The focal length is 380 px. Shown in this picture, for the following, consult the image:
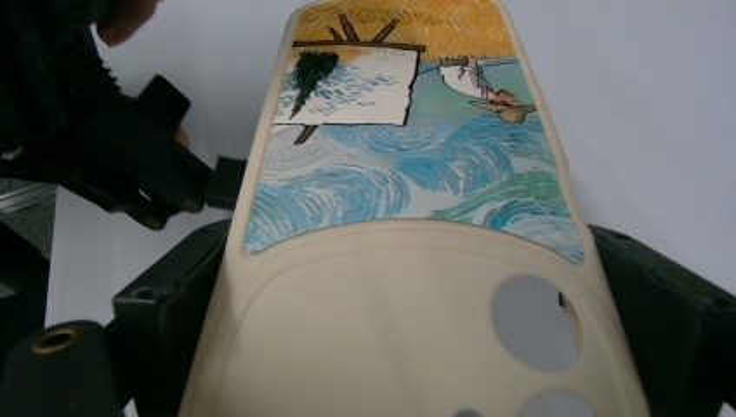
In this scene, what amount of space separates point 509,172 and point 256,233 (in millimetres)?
52

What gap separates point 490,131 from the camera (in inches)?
3.30

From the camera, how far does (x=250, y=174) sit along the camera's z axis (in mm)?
79

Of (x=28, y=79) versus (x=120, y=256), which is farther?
(x=120, y=256)

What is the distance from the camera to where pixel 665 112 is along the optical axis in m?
0.20

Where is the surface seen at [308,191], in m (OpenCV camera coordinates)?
(-0.012, -0.003, 0.075)

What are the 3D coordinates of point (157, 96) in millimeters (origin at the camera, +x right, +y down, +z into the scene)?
(-80, -42, 142)

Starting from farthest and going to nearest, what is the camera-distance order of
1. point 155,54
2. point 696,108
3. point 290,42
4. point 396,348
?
1. point 155,54
2. point 696,108
3. point 290,42
4. point 396,348

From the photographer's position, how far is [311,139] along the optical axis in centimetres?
8.3

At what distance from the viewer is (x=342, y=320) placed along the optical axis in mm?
63

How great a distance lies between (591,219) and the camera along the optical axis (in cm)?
18.3

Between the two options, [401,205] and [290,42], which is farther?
[290,42]

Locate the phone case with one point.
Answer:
(408, 216)

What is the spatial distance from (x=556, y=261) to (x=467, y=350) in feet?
0.08

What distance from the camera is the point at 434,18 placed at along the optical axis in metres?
0.11

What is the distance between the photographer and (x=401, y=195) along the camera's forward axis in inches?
2.91

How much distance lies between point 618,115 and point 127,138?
238mm

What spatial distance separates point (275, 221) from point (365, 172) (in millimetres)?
20
